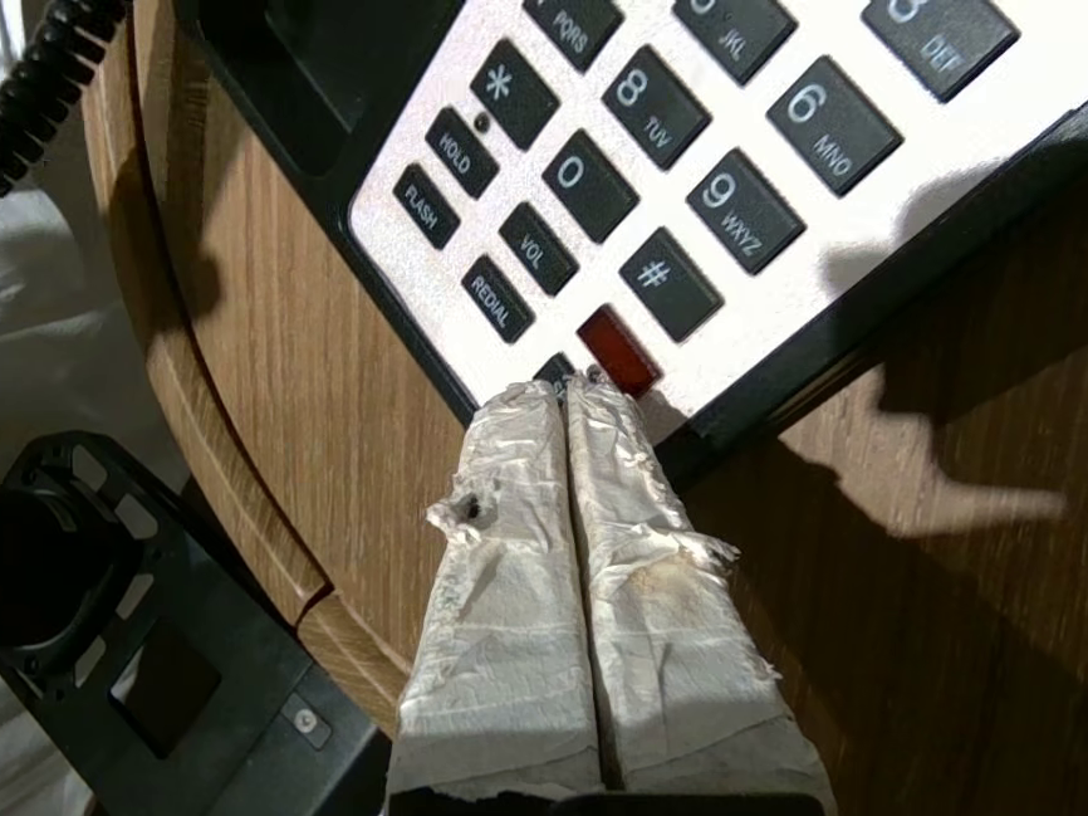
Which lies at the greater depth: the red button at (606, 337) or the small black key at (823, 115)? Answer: The red button
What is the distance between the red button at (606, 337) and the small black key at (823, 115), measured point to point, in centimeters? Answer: 4.7 cm
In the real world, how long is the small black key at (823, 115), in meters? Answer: 0.016 m
